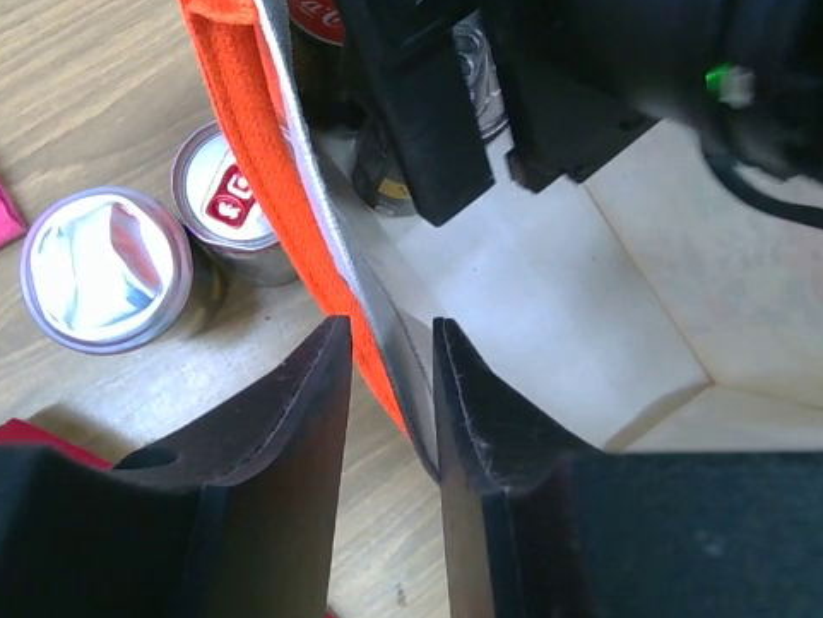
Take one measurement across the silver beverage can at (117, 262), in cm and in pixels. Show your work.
Real size ≈ 5.5 cm
Endpoints: (98, 189), (139, 346)
Apparent size = sqrt((139 - 98)^2 + (346 - 189)^2) = 162 px
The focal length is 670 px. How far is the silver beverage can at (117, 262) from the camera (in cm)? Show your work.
Distance from the camera = focal length * real size / apparent size = 670 * 5.5 / 162 = 22.7 cm
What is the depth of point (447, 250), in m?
0.389
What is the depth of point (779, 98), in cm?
9.6
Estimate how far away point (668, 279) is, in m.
0.383
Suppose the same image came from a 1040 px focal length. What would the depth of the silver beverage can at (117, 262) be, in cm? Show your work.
Distance from the camera = focal length * real size / apparent size = 1040 * 5.5 / 162 = 35.3 cm
